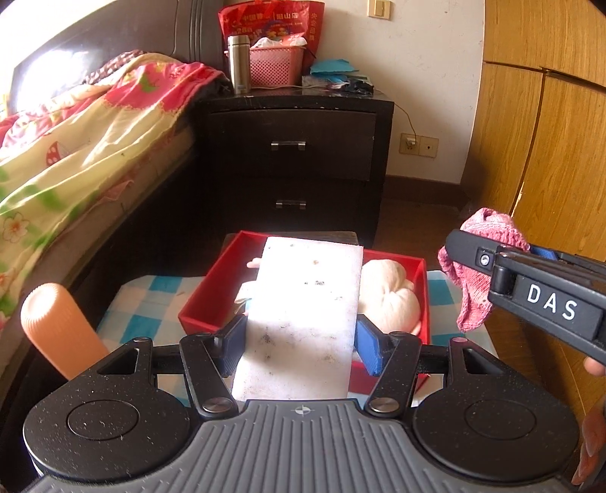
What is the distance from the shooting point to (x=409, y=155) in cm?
106.1

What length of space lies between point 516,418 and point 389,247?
35.97 inches

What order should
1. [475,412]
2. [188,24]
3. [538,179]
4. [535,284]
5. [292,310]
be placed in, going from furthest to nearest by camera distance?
1. [188,24]
2. [538,179]
3. [292,310]
4. [535,284]
5. [475,412]

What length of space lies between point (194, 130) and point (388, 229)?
0.73 meters

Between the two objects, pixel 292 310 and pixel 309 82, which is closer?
pixel 292 310

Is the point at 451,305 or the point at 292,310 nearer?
the point at 292,310

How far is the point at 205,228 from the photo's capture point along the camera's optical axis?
0.85m

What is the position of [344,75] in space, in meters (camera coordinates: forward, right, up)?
(0.755, 0.134, 0.569)

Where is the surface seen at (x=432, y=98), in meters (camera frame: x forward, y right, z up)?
(0.896, 0.508, 0.617)

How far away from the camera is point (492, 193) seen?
0.82 m

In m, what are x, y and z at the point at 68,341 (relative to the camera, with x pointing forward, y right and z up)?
(0.163, -0.190, -0.069)

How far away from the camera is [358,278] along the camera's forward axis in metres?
0.14

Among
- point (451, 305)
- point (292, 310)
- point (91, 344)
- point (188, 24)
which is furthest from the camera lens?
point (188, 24)

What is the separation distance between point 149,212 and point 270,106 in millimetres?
395

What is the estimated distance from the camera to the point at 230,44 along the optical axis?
0.60 m

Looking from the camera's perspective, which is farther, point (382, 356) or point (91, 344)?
point (91, 344)

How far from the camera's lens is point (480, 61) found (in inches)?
29.26

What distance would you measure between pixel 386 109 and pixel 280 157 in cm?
30.5

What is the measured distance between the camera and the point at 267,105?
2.124ft

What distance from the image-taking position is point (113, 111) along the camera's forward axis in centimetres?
53.0

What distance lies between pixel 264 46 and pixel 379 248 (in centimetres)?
74.5

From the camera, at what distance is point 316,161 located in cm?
72.3

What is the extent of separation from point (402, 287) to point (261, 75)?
76.1 centimetres
